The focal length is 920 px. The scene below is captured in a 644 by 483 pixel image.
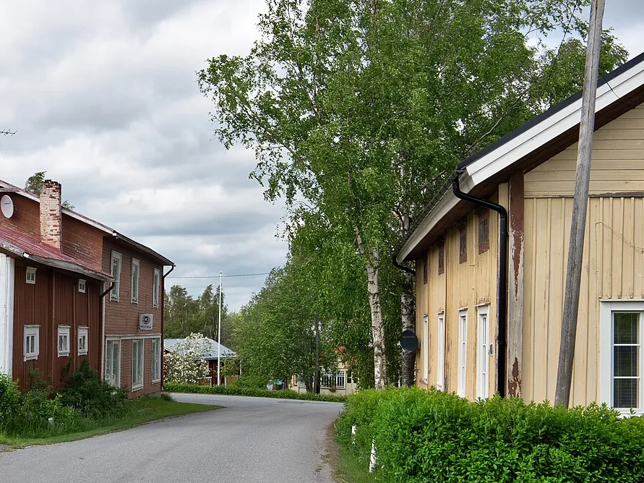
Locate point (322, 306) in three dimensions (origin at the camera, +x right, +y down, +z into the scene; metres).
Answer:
(-0.03, 1.83, 25.82)

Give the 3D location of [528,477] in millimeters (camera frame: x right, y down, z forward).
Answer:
(1914, 2218, 8748)

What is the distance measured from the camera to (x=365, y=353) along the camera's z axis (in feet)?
151

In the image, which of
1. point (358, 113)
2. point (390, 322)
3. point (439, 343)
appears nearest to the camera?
point (439, 343)

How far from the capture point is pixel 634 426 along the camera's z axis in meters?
8.92

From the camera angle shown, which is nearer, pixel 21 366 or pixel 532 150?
pixel 532 150

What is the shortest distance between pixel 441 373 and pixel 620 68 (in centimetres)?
822

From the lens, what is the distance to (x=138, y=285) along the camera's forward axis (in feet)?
119

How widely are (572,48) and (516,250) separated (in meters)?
16.7

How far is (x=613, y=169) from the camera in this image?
12.2 m

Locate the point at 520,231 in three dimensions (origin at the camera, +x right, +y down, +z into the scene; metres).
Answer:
(2.42, -0.09, 11.89)

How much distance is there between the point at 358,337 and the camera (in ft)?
122

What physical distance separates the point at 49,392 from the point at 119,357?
10.1 m

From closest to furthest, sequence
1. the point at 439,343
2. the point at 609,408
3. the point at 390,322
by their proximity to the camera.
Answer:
the point at 609,408
the point at 439,343
the point at 390,322

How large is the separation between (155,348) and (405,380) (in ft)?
54.9

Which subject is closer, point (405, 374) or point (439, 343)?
point (439, 343)

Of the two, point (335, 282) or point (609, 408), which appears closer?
point (609, 408)

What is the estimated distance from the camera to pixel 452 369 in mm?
17043

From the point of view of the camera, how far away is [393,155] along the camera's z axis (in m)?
23.2

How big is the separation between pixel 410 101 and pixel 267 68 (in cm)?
512

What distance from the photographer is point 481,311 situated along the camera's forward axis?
13936mm

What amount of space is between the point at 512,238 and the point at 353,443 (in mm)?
6094

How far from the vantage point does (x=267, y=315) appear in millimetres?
66279
